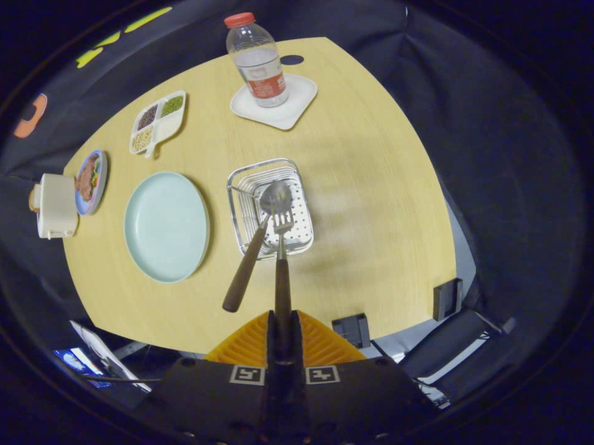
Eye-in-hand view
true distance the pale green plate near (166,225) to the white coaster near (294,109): 31.2 centimetres
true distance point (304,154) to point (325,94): 15.2 centimetres
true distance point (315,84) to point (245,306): 45.4 centimetres
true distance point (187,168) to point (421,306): 48.1 centimetres
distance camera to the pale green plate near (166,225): 28.6 centimetres
